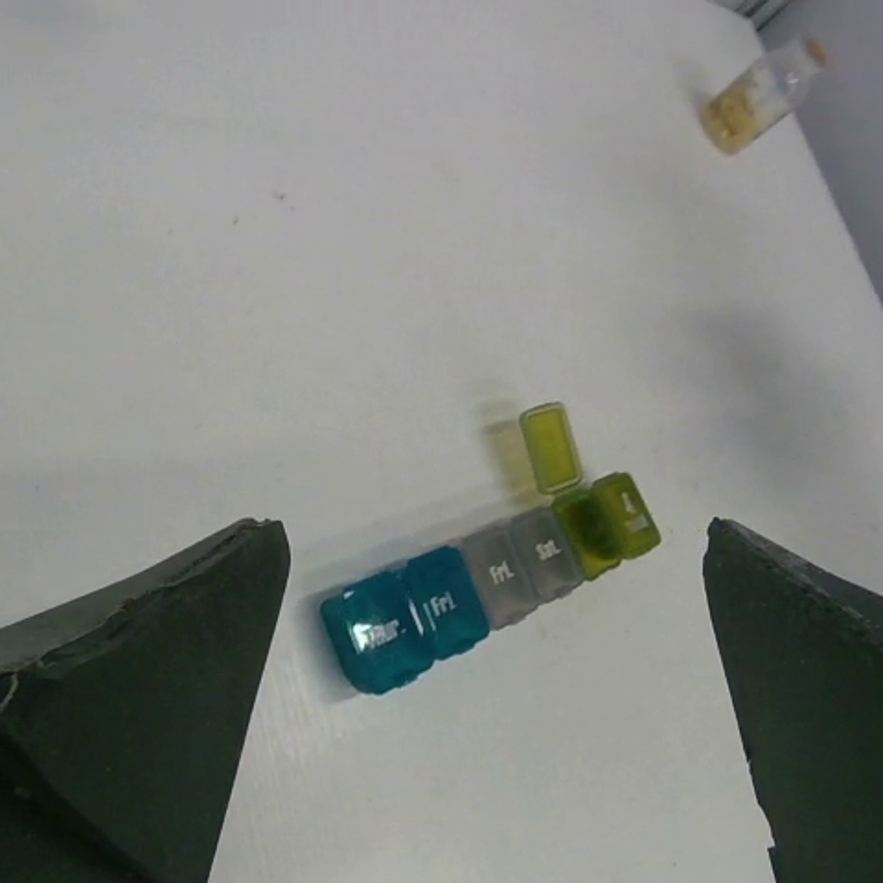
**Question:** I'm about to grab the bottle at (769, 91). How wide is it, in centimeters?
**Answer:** Approximately 4.9 cm.

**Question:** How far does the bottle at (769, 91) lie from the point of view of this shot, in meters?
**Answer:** Approximately 0.571 m.

